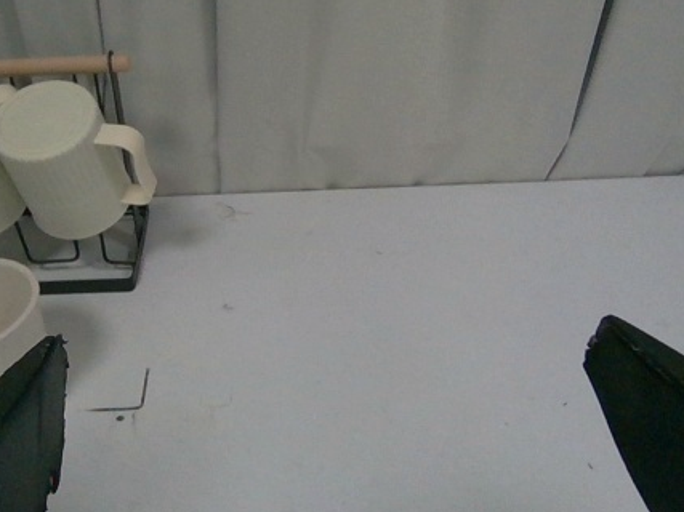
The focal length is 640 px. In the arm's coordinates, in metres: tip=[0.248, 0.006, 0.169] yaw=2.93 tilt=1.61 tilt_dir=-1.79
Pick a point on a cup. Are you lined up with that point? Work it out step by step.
Cup: at (58, 149)
Spot straight below the gripper: below the image
Error right in the image ~ -0.137 m
Error up in the image ~ 0.308 m
Image right, in the arm's axes = (cos(yaw), sin(yaw)) = (cos(2.93), sin(2.93)) = (-0.978, 0.210)
Image up, in the arm's axes = (-sin(yaw), cos(yaw)) = (-0.210, -0.978)
Move = error right * image right + error up * image up = -0.137 * (-0.978, 0.210) + 0.308 * (-0.210, -0.978) = (0.069, -0.330) m
New position = tip + move = (0.248, 0.006) + (0.069, -0.330) = (0.317, -0.324) m
Distance to move = sqrt(0.069**2 + (-0.330)**2) = 0.337 m
Lined up (within 0.02 m)? 0.337 >= 0.02, so no
